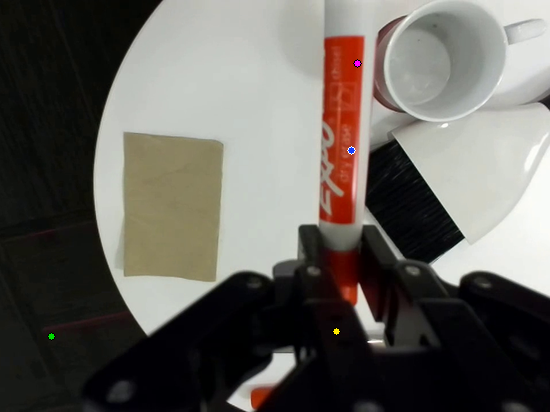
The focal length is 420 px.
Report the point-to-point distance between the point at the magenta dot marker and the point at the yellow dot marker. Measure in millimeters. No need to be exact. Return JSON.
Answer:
{"value_mm": 87}
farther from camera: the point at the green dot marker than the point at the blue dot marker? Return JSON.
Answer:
{"value": true}
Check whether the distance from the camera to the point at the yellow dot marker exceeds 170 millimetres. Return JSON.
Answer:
{"value": false}
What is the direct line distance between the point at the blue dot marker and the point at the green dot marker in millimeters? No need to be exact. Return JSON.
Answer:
{"value_mm": 1499}
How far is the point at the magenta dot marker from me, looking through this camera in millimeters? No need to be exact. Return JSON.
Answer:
{"value_mm": 137}
